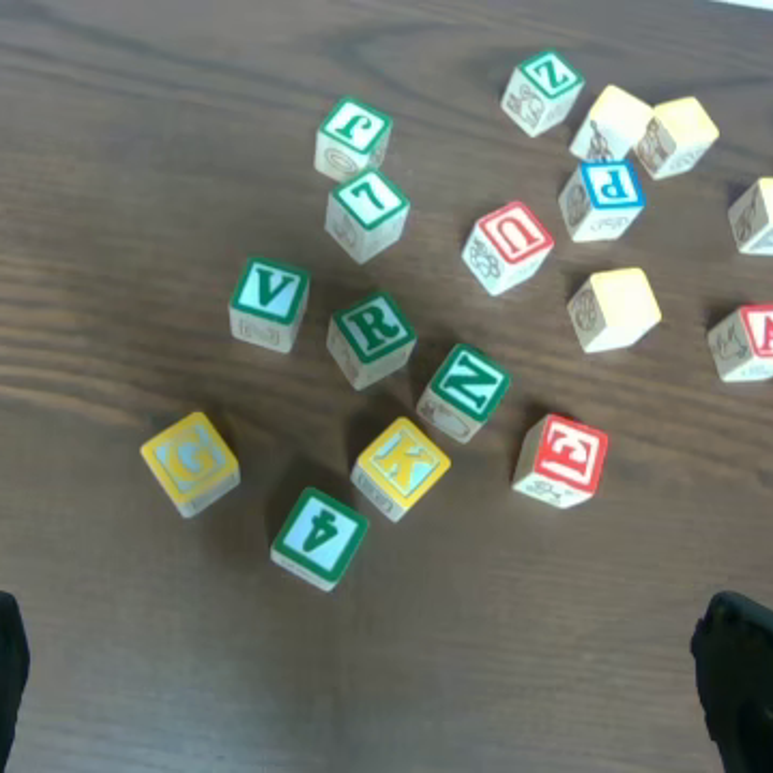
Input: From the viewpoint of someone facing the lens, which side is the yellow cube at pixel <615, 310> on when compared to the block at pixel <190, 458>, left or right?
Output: left
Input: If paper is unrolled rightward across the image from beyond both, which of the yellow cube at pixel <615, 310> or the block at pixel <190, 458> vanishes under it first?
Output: the block
